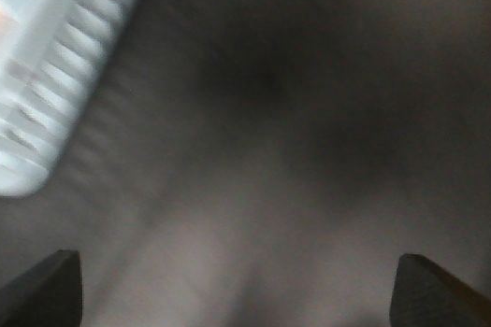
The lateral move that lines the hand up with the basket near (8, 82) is 11.4 centimetres to the left.
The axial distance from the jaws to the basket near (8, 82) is 13.1 centimetres.
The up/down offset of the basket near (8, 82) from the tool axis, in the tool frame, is 2.8 centimetres up.
